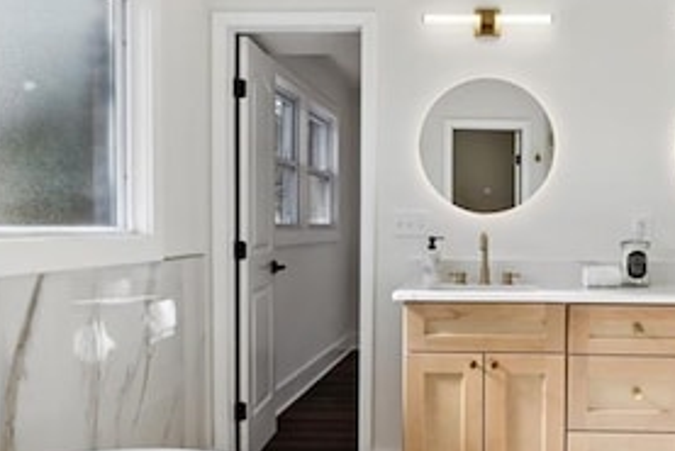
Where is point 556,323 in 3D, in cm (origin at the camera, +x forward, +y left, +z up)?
(254, -82, -36)

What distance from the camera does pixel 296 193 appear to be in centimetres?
472

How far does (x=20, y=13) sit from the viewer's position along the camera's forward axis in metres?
2.30

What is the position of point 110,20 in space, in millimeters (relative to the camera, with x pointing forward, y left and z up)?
(2771, 775, 729)

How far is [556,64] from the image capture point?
304cm

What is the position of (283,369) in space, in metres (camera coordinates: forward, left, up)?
(4.35, 0.28, -0.85)

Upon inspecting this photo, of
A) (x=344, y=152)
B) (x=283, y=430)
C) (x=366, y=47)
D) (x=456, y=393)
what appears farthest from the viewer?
(x=344, y=152)

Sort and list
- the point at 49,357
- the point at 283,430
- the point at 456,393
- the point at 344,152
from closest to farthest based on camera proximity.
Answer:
1. the point at 49,357
2. the point at 456,393
3. the point at 283,430
4. the point at 344,152

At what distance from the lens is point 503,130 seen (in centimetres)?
310

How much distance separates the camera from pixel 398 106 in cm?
319

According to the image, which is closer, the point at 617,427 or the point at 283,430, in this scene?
the point at 617,427

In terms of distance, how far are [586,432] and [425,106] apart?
1.54m

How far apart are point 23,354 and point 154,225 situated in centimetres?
83

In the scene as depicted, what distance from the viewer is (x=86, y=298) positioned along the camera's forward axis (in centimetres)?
240

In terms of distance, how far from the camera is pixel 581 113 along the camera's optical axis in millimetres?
3019

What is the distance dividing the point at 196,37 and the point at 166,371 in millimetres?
1407

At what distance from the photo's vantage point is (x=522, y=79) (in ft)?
10.1

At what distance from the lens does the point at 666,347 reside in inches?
96.3

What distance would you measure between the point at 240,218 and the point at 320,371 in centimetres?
217

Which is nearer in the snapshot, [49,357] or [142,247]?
[49,357]

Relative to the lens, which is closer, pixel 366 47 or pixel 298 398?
pixel 366 47

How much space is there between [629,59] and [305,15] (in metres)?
1.44

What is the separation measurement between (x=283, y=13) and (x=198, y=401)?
1.75 meters
